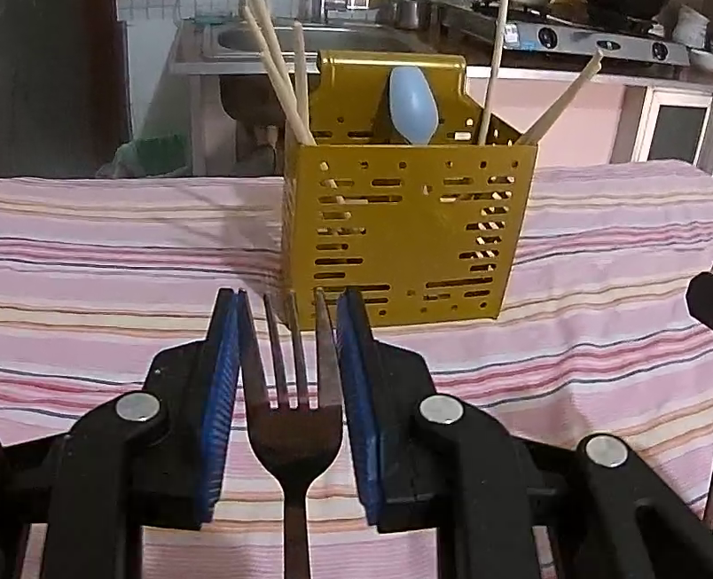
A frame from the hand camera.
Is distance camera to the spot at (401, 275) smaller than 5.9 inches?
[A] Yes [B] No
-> [B]
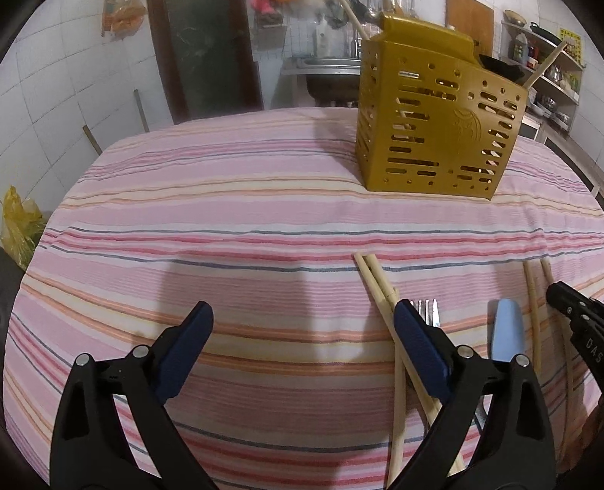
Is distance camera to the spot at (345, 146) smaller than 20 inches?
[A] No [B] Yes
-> [B]
